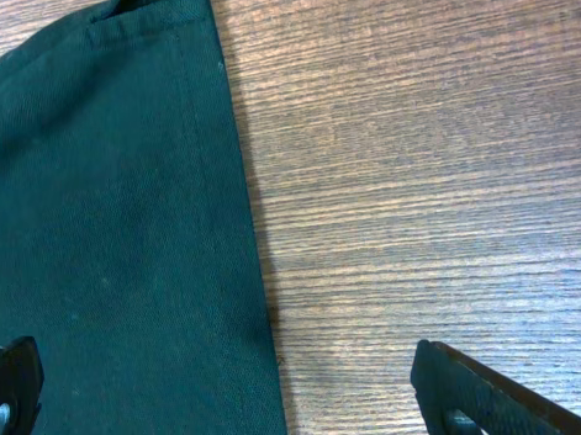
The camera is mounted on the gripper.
**Question:** The gripper must shift which way to line up with the dark cloth seen at (48,223), left or right?
1. right
2. left
**Answer:** 2

**Question:** What is the depth gap between the gripper fingertips and the dark cloth seen at (48,223), along the approach direction only?
1. 46.9 centimeters
2. 13.8 centimeters
3. 25.4 centimeters
4. 7.5 centimeters
**Answer:** 4

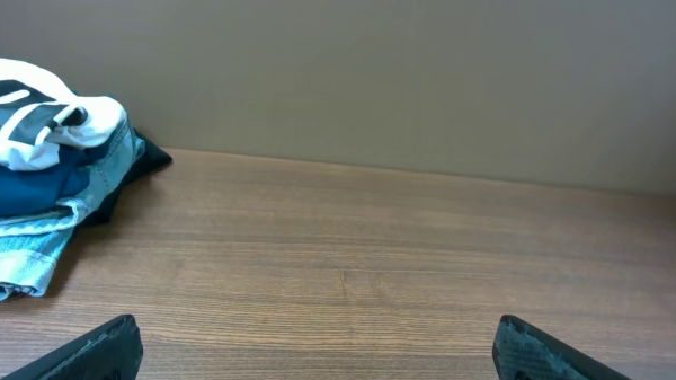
**Question:** The gripper must shift which way to line up with the white garment seen at (18,102), left or right?
1. right
2. left
**Answer:** 2

**Question:** What is the depth gap between the gripper fingertips and the white garment seen at (18,102), along the approach direction only?
1. 40.3 centimeters
2. 27.0 centimeters
3. 18.1 centimeters
**Answer:** 2

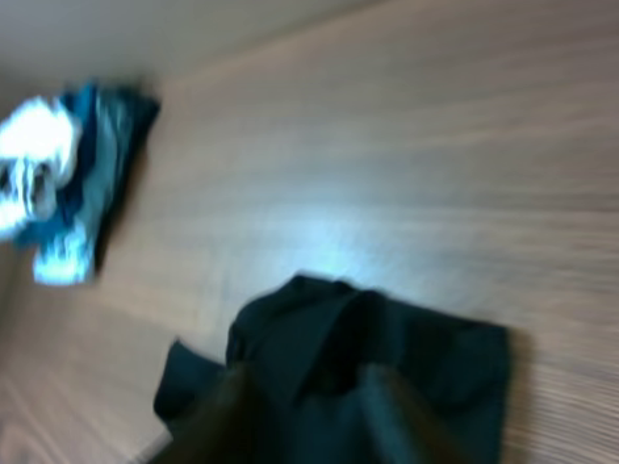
**Question:** What is the depth gap between the gripper fingertips and the black garment seen at (322,327), along the approach direction only?
1. 19.3 centimeters
2. 9.2 centimeters
**Answer:** 1

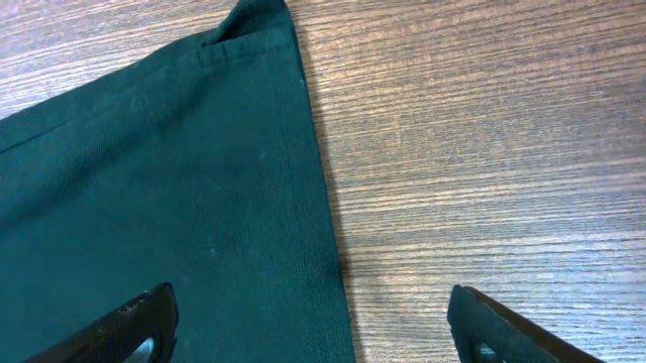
**Question:** What is the depth gap between the gripper fingertips and the dark cloth seen at (163,182), along the approach direction only?
1. 5.9 centimeters
2. 3.0 centimeters
3. 8.3 centimeters
4. 4.2 centimeters
**Answer:** 3

